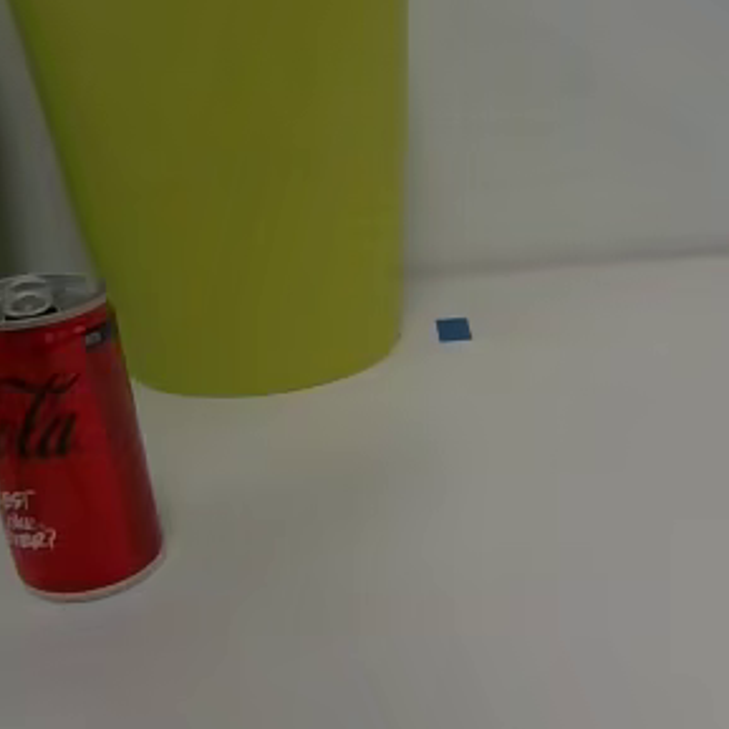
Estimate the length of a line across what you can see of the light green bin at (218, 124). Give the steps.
Actual size ~ 17.2 cm
Edges: (51, 136), (407, 136)
Size in the image = 407 - 51 = 356 px
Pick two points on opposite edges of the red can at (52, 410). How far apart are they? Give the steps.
Actual size ~ 11.2 cm
Edges: (19, 279), (98, 593)
Size in the image = sqrt((98 - 19)**2 + (593 - 279)**2) = 324 px
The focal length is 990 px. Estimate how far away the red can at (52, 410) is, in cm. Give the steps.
Distance = focal length * actual size / size in the image = 990 * 11.2 / 324 = 34.2 cm
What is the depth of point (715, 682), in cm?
30.3
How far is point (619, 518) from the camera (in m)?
0.388
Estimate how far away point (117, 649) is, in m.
0.327
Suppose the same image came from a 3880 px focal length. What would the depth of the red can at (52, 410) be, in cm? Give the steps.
Distance = focal length * actual size / size in the image = 3880 * 11.2 / 324 = 134.1 cm
